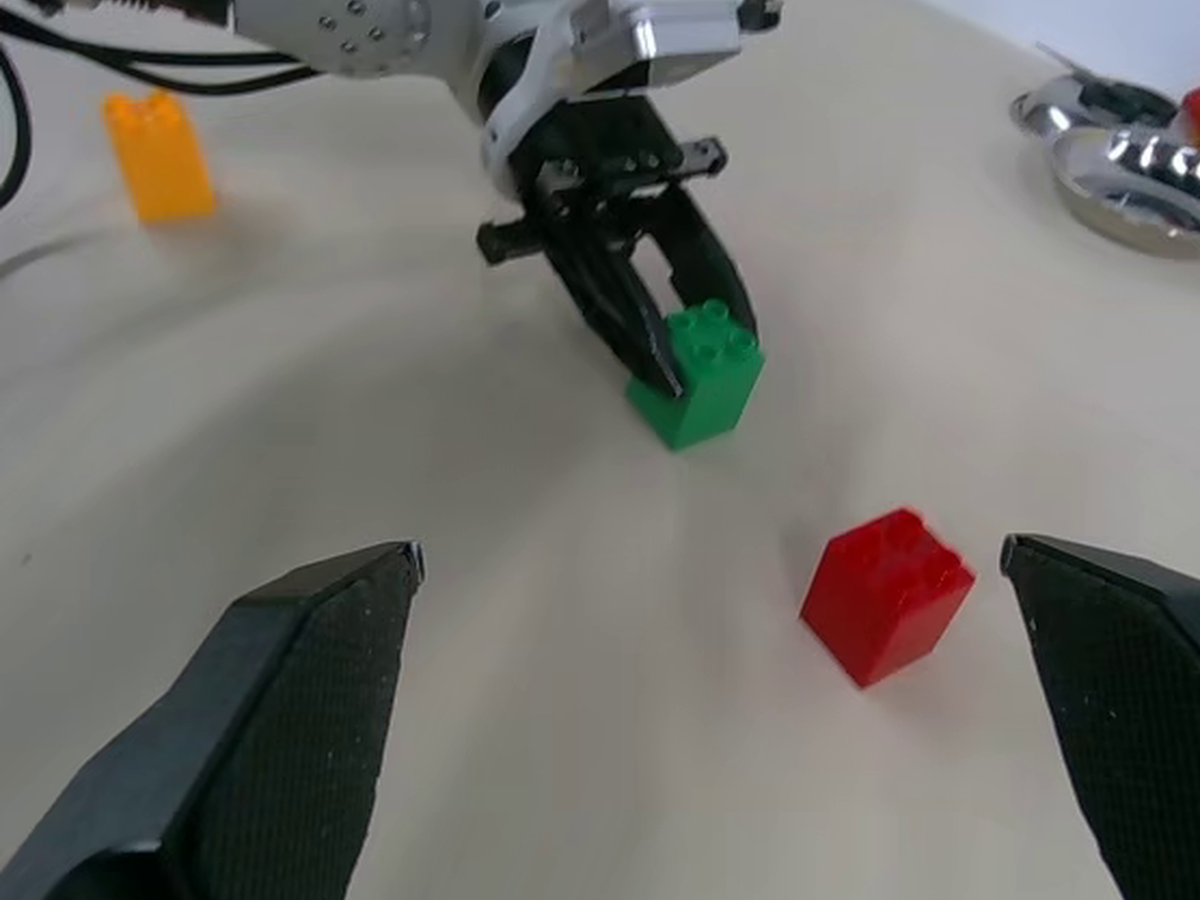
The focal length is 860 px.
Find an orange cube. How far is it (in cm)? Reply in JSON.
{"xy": [156, 152], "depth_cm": 33.1}
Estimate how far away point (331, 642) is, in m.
0.077
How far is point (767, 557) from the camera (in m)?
0.284
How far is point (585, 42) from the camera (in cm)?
23.8
